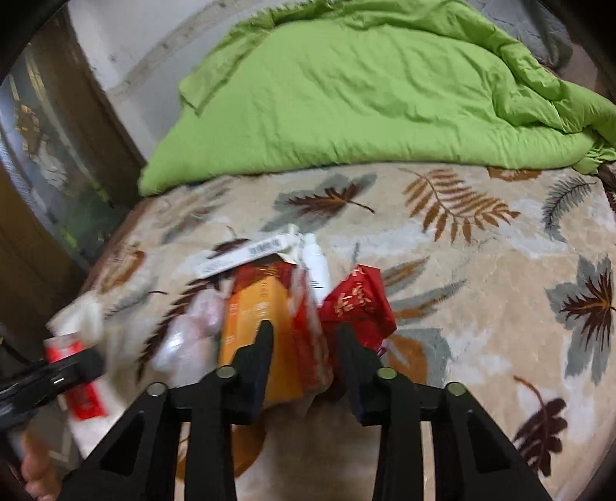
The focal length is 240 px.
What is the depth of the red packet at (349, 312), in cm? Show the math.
Actual size ≈ 4.8 cm
Opposite edges: (320, 322), (388, 301)
Apparent size = √((388 - 320)² + (322 - 301)²) = 71 px
Distance = focal length · actual size / apparent size = 240 · 4.8 / 71 = 16.2 cm
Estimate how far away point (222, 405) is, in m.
0.06
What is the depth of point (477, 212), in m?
0.20
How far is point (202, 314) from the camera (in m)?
0.18
